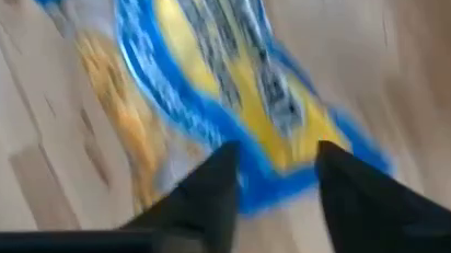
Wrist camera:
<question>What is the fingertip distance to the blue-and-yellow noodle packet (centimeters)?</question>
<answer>4.5 centimetres</answer>
